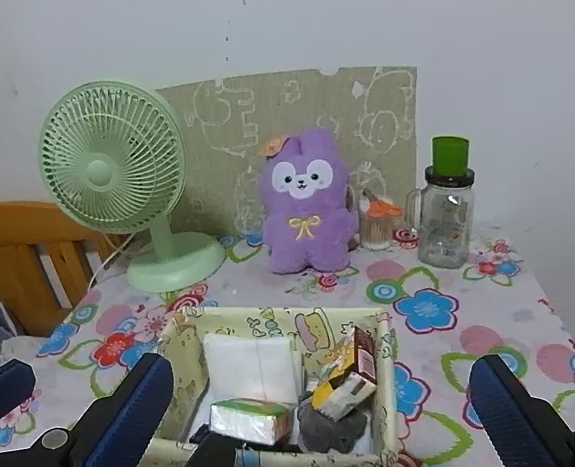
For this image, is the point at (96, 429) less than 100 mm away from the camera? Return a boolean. True
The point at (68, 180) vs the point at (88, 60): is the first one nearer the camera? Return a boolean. True
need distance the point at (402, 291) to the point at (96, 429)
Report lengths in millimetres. 473 mm
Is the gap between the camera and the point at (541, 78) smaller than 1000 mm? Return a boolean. True
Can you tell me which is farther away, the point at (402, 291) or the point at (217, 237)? The point at (217, 237)
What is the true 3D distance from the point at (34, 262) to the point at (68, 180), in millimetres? 508 mm
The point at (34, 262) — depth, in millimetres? 811 mm
